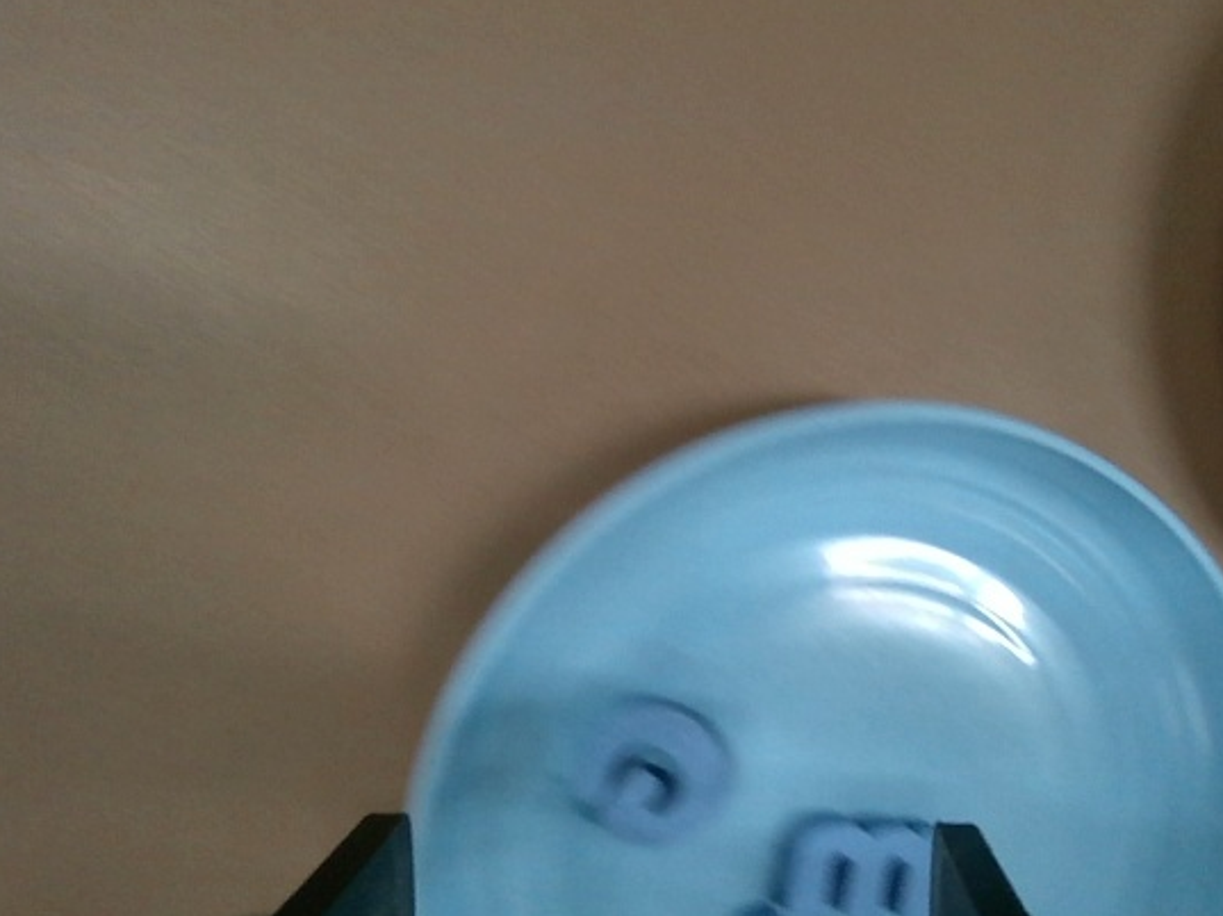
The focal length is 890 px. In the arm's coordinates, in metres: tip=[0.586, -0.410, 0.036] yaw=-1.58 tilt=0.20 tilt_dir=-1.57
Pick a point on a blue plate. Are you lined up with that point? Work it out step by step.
Blue plate: pixel (921, 611)
Where the gripper would land: (654, 801)
Offset right in the picture ≈ 0.064 m
Offset up in the picture ≈ 0.038 m
Picture right, in the arm's axes = (cos(yaw), sin(yaw)) = (cos(-1.58), sin(-1.58)) = (-0.009, -1.000)
Picture up, in the arm's axes = (-sin(yaw), cos(yaw)) = (1.000, -0.009)
Move = offset right × picture right + offset up × picture up = 0.064 × (-0.009, -1.000) + 0.038 × (1.000, -0.009) = (0.037, -0.064) m
Target = tip + move = (0.586, -0.410) + (0.037, -0.064) = (0.623, -0.474) m
Distance to move = √(0.037² + (-0.064)²) = 0.074 m
Lined up (within 0.02 m)? 0.074 ≥ 0.02, so no
